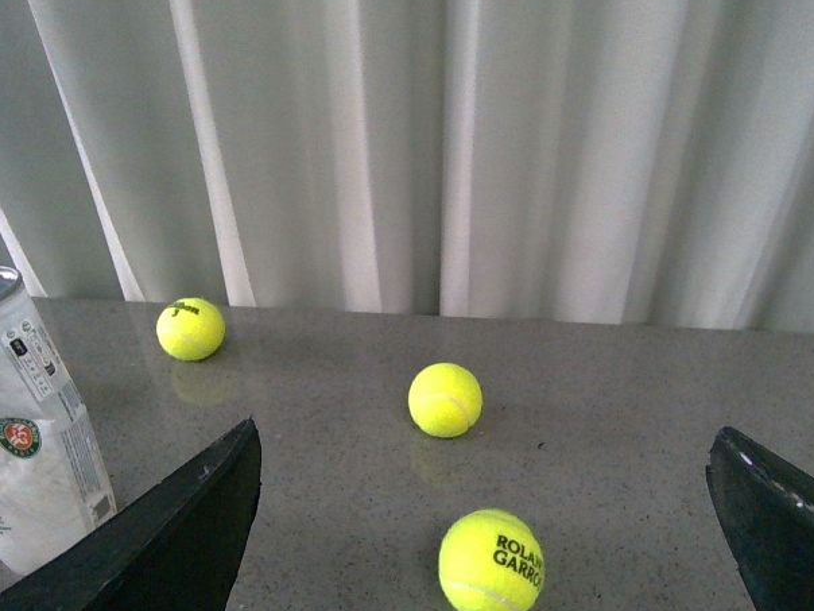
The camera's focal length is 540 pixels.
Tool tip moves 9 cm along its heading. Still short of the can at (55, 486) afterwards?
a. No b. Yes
b. Yes
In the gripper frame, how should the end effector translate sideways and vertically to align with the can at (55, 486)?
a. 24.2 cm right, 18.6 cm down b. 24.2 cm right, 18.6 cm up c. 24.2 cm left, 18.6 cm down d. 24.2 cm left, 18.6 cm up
c. 24.2 cm left, 18.6 cm down
